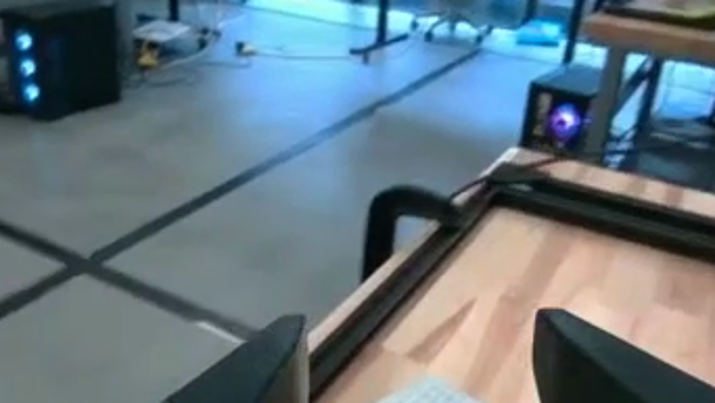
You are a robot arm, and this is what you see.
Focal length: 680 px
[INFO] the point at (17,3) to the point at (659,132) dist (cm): 298
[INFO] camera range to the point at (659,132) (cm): 287
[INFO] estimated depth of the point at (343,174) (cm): 292
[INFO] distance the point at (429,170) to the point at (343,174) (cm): 40
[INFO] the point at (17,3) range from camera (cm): 321
